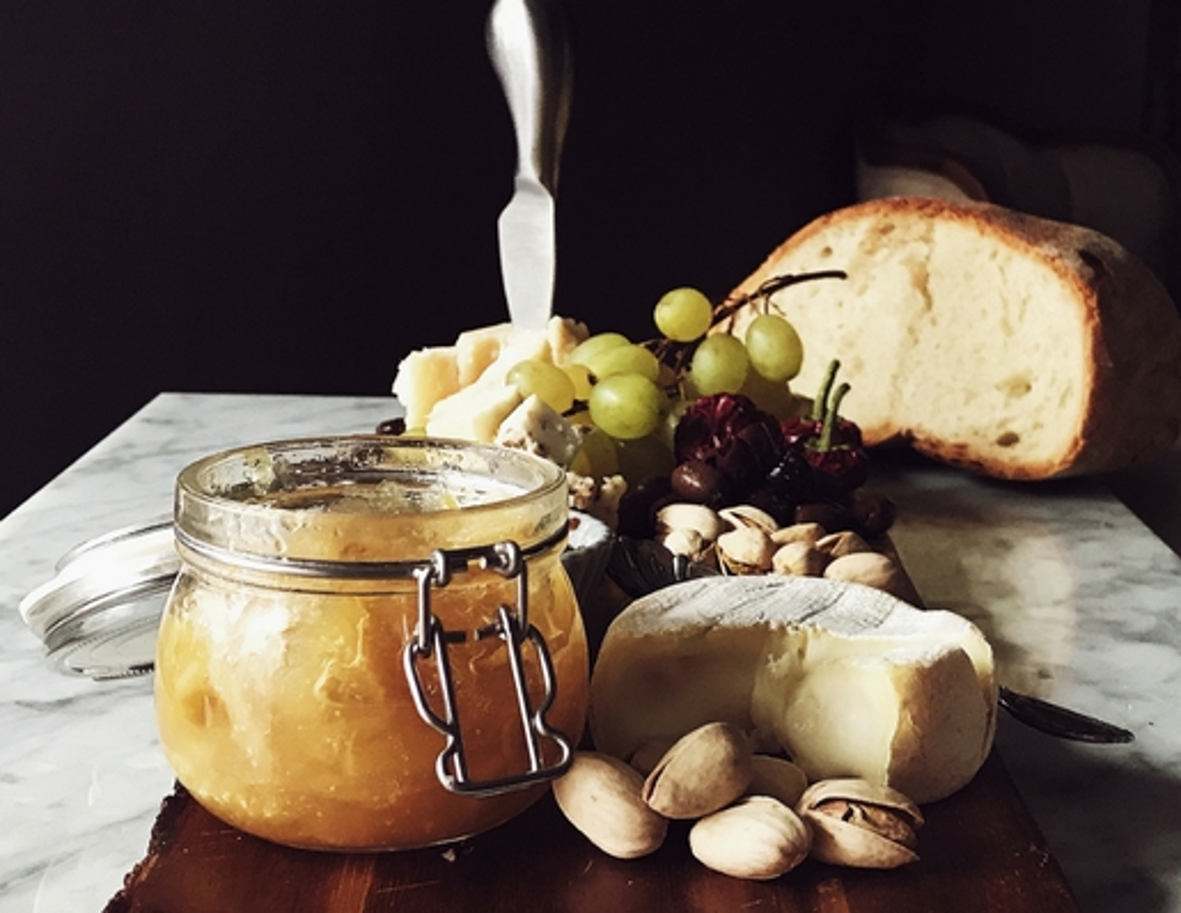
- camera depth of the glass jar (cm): 38.2
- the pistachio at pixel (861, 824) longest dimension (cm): 2.3
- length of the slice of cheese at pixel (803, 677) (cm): 8.1
